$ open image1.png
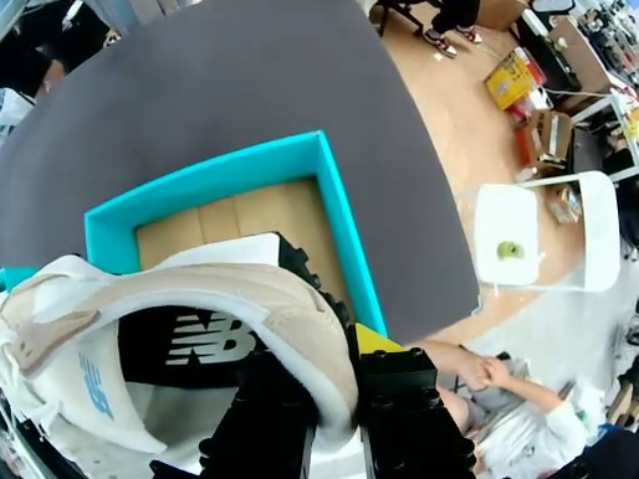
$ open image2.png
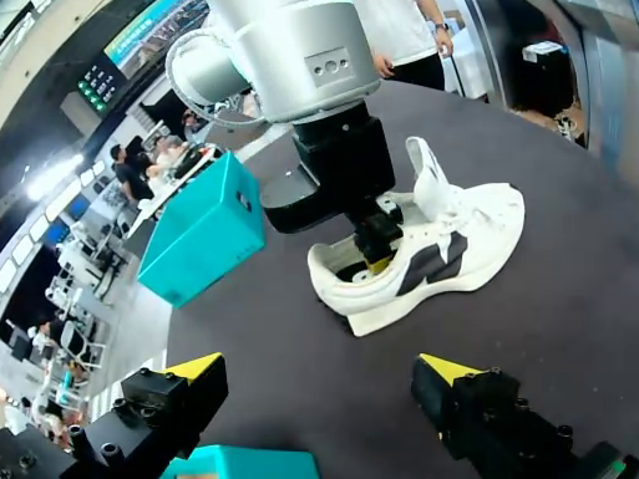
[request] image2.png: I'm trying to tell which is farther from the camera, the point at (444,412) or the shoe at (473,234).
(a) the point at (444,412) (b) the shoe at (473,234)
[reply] b
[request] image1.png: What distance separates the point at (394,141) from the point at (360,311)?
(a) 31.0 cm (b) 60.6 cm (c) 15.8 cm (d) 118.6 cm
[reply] a
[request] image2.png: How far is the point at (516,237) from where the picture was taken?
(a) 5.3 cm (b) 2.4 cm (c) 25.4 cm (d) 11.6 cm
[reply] c
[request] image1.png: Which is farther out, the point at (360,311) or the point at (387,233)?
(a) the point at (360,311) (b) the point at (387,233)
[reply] b
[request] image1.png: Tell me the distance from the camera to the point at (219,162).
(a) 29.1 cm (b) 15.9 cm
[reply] a
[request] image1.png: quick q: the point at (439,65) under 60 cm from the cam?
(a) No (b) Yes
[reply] a
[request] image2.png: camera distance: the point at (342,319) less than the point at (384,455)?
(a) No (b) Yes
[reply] a
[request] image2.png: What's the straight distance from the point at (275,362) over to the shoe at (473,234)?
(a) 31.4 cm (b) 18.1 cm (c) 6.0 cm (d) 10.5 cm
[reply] a
